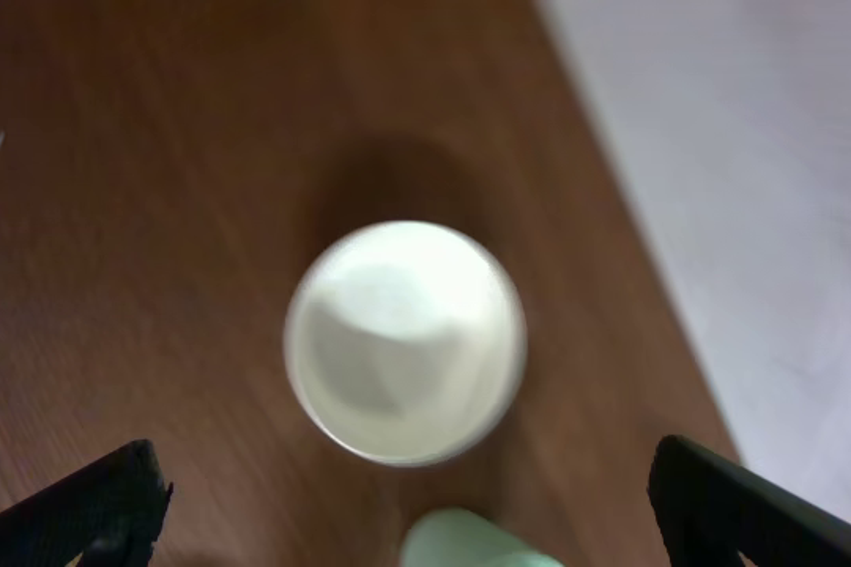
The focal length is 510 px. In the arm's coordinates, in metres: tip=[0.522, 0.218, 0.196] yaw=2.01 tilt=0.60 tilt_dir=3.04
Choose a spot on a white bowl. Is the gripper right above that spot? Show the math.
White bowl: pixel (405, 333)
Where the gripper would land: (294, 365)
Error right in the image ≈ 0.065 m
Error up in the image ≈ 0.016 m
Image right, in the arm's axes = (cos(yaw), sin(yaw)) = (cos(2.01), sin(2.01)) = (-0.425, 0.905)
Image up, in the arm's axes = (-sin(yaw), cos(yaw)) = (-0.905, -0.425)
Move = error right × image right + error up × image up = 0.065 × (-0.425, 0.905) + 0.016 × (-0.905, -0.425) = (-0.042, 0.052) m
New position = tip + move = (0.522, 0.218) + (-0.042, 0.052) = (0.480, 0.270) m
Length of the move = √((-0.042)² + 0.052²) = 0.067 m
Lined up (within 0.02 m)? 0.067 ≥ 0.02, so no
